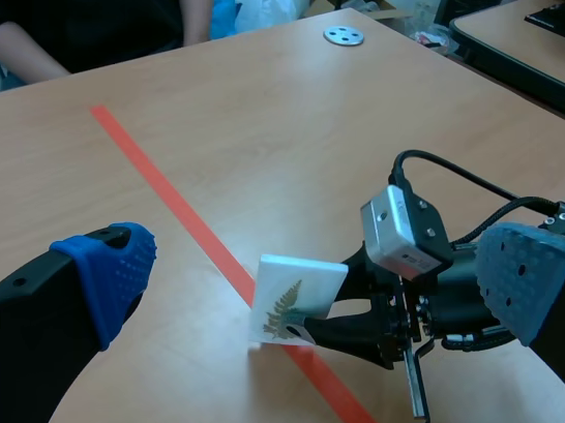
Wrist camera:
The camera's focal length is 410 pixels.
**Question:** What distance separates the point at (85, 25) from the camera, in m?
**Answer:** It's roughly 0.761 meters from the lens.

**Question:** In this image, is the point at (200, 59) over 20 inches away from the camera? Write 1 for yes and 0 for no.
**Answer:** 1

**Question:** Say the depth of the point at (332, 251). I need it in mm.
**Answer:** Looks like 416 millimeters.

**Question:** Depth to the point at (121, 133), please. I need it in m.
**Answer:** Approximately 0.512 meters.

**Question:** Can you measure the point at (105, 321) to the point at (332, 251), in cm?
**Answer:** About 33.4 centimeters.

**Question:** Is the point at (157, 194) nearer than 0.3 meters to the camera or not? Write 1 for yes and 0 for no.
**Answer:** 0

